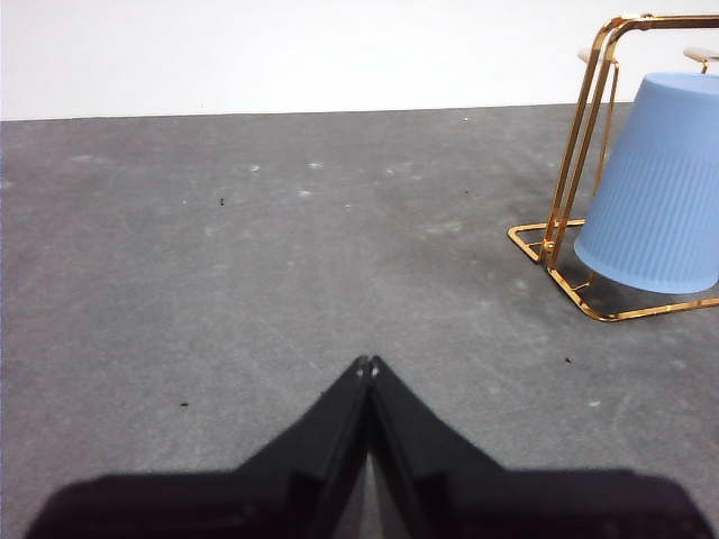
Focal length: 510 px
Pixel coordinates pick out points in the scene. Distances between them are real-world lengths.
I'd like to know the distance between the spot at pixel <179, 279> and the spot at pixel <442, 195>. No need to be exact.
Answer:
about 26 cm
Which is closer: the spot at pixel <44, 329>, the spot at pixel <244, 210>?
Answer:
the spot at pixel <44, 329>
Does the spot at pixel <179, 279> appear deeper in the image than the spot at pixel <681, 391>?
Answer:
yes
